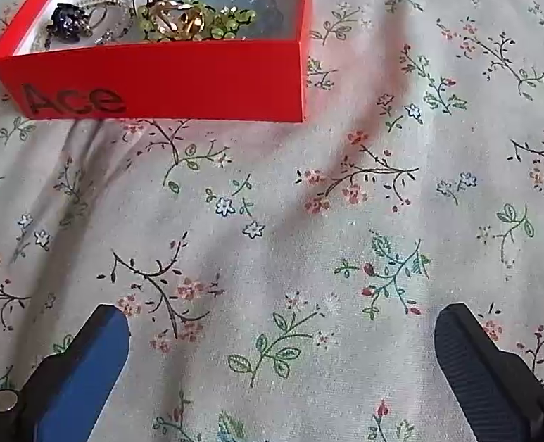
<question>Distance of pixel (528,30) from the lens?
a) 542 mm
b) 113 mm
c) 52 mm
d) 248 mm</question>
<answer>d</answer>
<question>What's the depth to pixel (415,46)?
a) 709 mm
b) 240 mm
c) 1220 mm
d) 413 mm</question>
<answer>b</answer>
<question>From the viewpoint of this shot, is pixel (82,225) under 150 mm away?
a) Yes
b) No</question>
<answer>b</answer>
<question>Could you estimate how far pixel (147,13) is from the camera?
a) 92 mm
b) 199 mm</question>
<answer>b</answer>
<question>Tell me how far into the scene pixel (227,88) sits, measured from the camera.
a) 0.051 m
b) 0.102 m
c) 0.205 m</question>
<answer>c</answer>
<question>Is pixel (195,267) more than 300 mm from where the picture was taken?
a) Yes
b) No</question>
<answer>b</answer>
